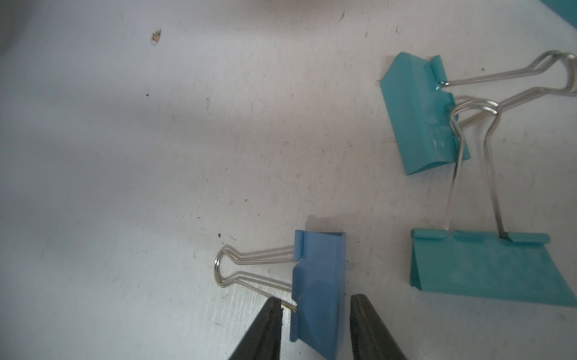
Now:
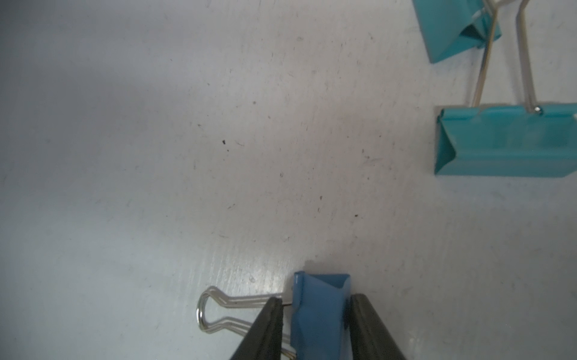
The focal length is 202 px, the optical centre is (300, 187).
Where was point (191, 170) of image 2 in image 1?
[191, 255]
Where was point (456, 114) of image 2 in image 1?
[427, 234]
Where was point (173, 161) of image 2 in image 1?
[176, 245]
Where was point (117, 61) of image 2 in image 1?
[132, 151]
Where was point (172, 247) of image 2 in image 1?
[173, 327]
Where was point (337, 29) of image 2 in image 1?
[320, 135]
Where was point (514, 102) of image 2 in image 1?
[486, 216]
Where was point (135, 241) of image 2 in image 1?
[142, 318]
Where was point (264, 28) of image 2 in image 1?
[256, 129]
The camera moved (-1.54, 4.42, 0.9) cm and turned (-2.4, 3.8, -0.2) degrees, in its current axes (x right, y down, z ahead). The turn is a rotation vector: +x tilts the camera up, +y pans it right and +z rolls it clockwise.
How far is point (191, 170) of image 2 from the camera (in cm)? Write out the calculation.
Same point in image 1: (191, 255)
Lens distortion: small
With the camera's turn undone = (191, 255) rotated by (2.4, -3.8, 0.2) degrees = (174, 248)
Disparity in y = 248 - 170 = 78 px
Pixels from centre = 248 - 187 = 61 px
Depth = (focal length * move down - pixels from centre * move ahead) / disparity = (202 * 4.42 - 61 * 0.9) / 78 = (892.84 - 54.9) / 78 = 837.94 / 78 = 10.7 cm
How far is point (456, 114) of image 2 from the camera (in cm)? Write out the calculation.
Same point in image 1: (427, 234)
Lens distortion: small
With the camera's turn undone = (427, 234) rotated by (2.4, -3.8, 0.2) degrees = (408, 224)
Disparity in y = 224 - 114 = 110 px
Pixels from centre = 224 - 187 = 37 px
Depth = (focal length * move down - pixels from centre * move ahead) / disparity = (202 * 4.42 - 37 * 0.9) / 110 = (892.84 - 33.3) / 110 = 859.54 / 110 = 7.8 cm
